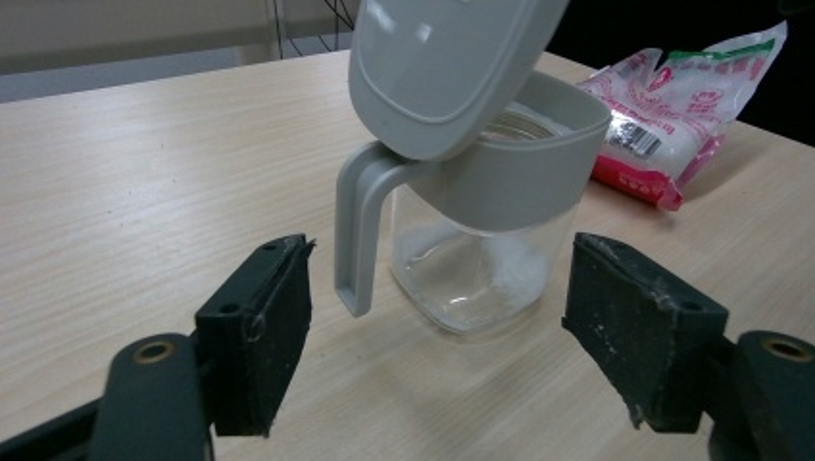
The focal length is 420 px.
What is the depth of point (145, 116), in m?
0.367
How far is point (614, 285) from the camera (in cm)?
8.2
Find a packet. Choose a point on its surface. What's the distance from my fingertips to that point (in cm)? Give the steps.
Where the fingertips would meet: at (443, 258), depth ≈ 11.4 cm
Packet: at (675, 102), depth ≈ 34.0 cm
Ahead = object depth - fingertip depth = 34.0 - 11.4 = 22.6 cm
Right of the fingertips ≈ 21.0 cm
Down from the fingertips ≈ -11.3 cm
Straight-line distance = √(ahead² + right² + down²) = √(22.6² + 21.0² + (-11.3)²) = 32.9 cm
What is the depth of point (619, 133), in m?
0.286
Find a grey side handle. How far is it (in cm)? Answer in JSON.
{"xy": [377, 169], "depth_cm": 14.7}
